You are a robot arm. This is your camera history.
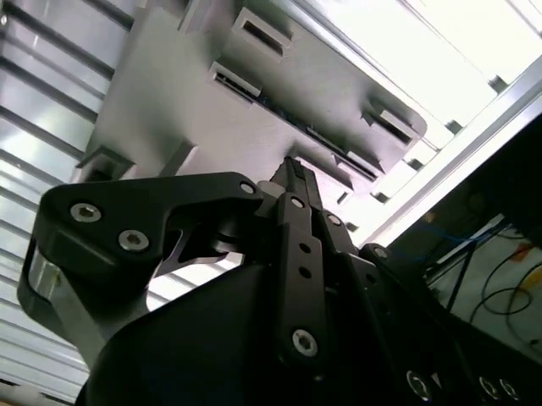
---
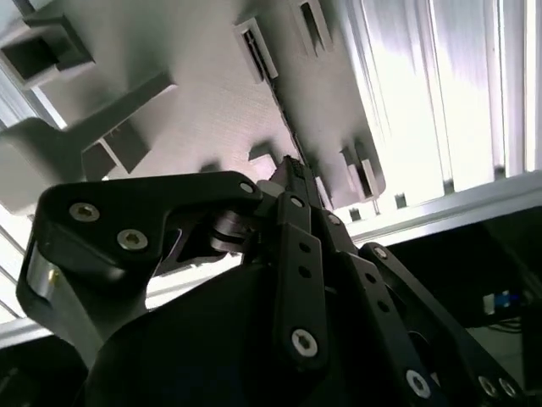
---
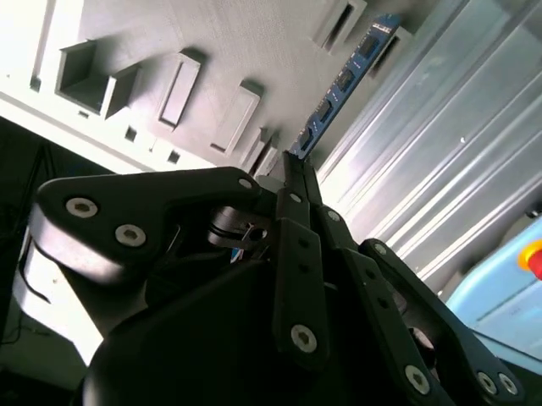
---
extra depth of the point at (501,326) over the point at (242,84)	4 inches
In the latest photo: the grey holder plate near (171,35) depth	9 inches
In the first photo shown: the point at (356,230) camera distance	12 inches
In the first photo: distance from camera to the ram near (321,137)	10 inches
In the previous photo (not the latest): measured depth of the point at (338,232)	5 inches
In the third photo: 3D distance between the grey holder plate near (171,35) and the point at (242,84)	2 inches
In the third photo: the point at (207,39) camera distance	9 inches
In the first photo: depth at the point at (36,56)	10 inches
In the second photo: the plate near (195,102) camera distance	9 inches
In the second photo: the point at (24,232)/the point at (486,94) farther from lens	the point at (24,232)
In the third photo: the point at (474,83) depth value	10 inches
